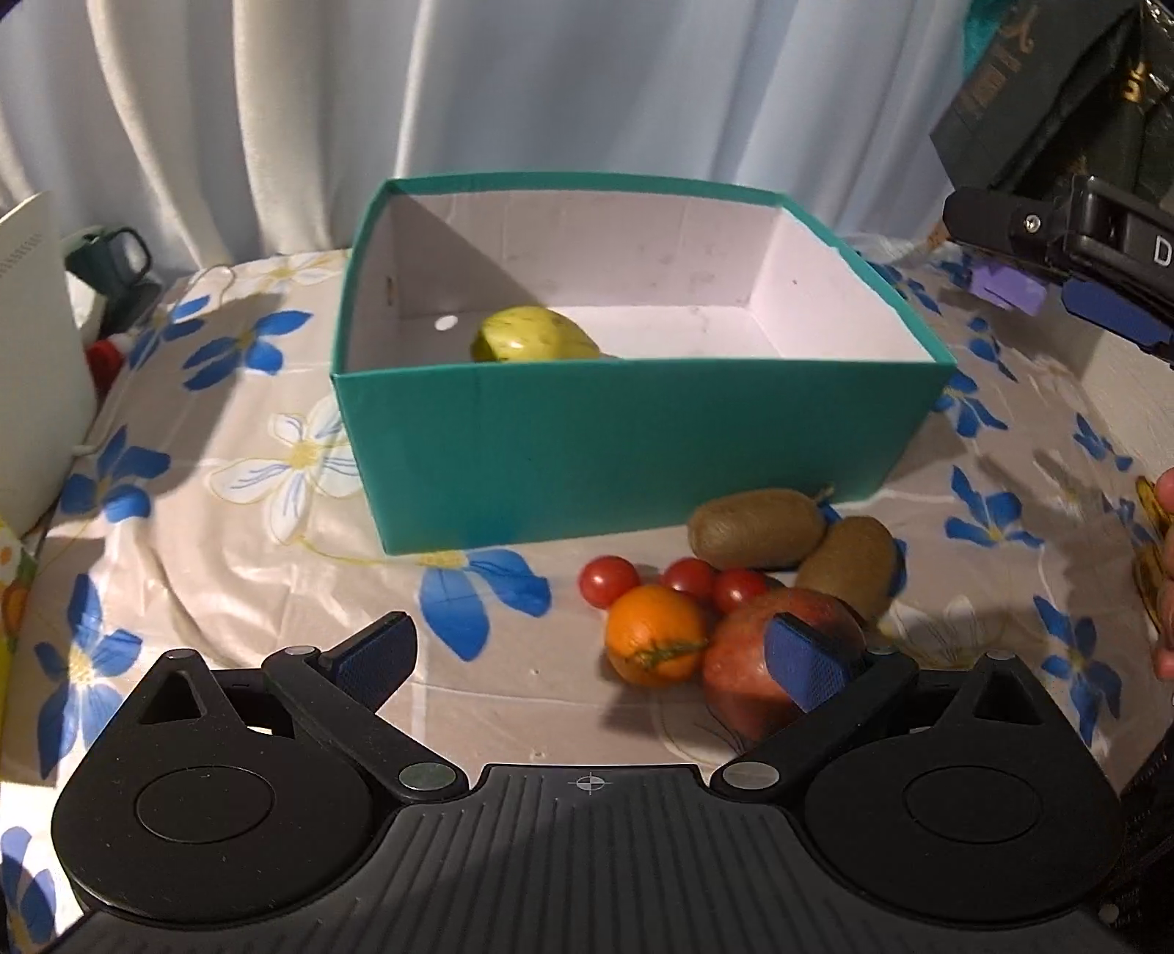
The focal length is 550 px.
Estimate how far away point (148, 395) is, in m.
0.30
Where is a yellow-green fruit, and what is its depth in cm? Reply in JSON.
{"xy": [532, 335], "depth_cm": 27.8}
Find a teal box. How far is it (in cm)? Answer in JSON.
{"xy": [624, 448], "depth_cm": 22.0}
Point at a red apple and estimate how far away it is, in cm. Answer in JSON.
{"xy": [748, 671], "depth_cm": 18.1}
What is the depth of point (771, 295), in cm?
39.3
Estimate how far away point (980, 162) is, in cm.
32.8
